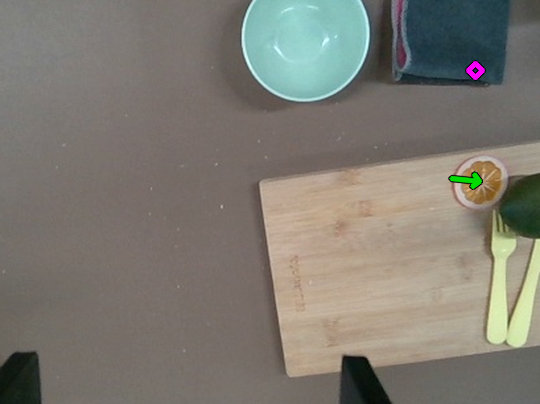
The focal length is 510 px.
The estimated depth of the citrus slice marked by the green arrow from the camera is 55.3 cm.
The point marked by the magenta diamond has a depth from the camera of 51.9 cm.
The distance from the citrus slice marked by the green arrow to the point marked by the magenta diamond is 11.6 cm.
